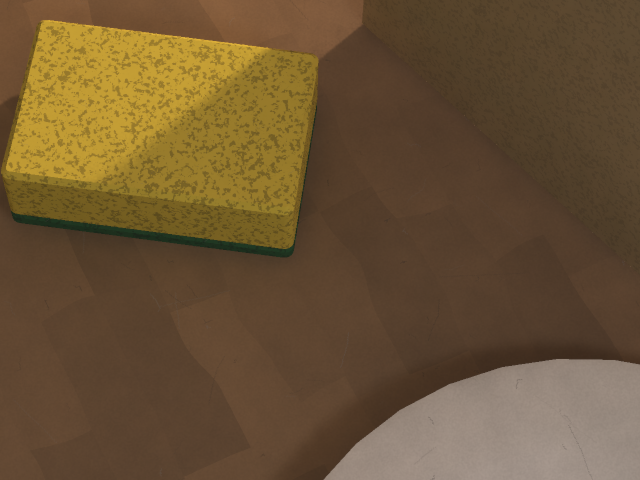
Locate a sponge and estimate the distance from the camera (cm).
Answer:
(162, 138), 69.3 cm

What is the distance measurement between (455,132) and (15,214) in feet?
0.55

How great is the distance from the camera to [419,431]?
662mm

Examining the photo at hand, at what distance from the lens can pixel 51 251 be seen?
2.335 feet

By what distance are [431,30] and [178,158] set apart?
10.7cm

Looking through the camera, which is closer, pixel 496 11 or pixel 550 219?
pixel 496 11

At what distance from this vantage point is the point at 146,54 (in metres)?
0.71

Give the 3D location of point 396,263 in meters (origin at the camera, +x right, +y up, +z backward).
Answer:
(0.028, -0.009, -0.712)

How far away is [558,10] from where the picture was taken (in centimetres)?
63.7

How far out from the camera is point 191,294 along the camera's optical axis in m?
0.70

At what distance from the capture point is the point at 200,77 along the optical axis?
70.5 cm

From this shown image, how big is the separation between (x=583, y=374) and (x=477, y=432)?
1.66 inches

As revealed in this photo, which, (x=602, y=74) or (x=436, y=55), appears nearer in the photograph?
(x=602, y=74)

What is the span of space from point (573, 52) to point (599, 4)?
3.4cm

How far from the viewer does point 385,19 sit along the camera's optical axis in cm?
74.1

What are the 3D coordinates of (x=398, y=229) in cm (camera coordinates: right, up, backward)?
(2.9, 0.4, -71.8)

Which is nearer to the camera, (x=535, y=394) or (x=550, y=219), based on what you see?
(x=535, y=394)

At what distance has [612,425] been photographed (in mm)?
669
